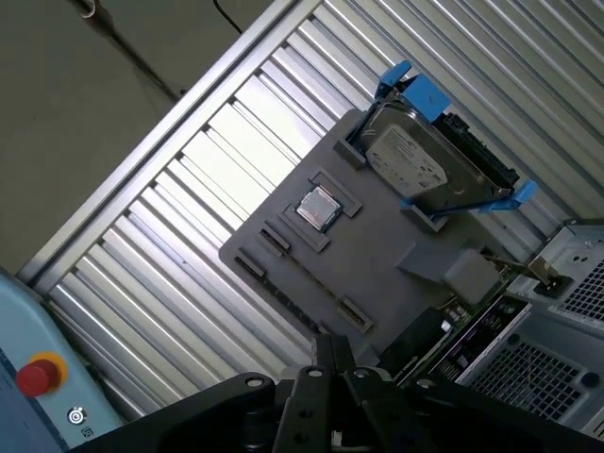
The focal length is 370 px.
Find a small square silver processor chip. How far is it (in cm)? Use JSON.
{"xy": [317, 207], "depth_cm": 36.5}
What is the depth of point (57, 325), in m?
0.379
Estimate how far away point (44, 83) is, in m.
1.015
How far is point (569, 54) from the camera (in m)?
0.387
